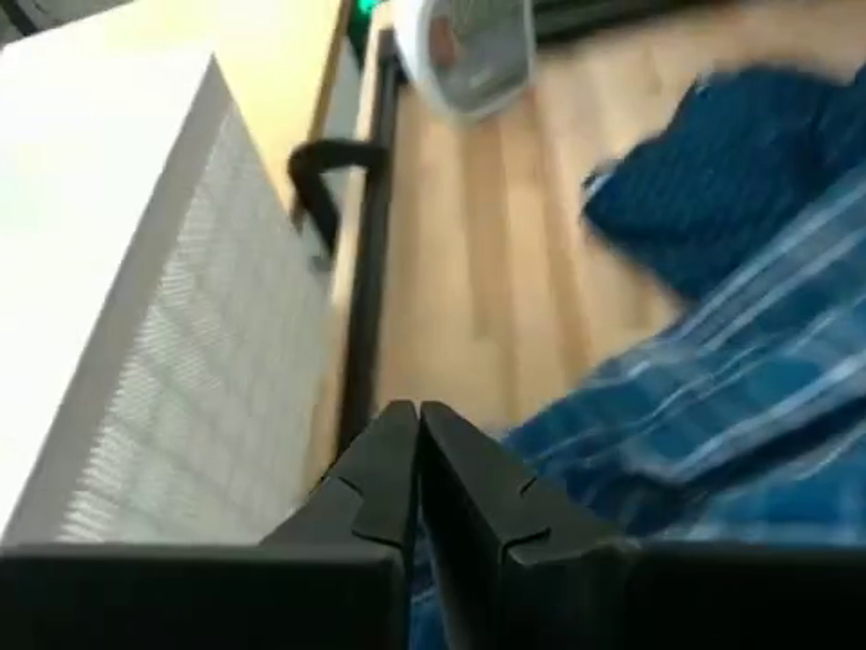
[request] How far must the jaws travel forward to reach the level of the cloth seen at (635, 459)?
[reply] 5.4 in
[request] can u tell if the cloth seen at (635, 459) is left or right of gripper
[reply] right
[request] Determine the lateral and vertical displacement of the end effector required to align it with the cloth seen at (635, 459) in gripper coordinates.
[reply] right 4.5 in and down 3.7 in
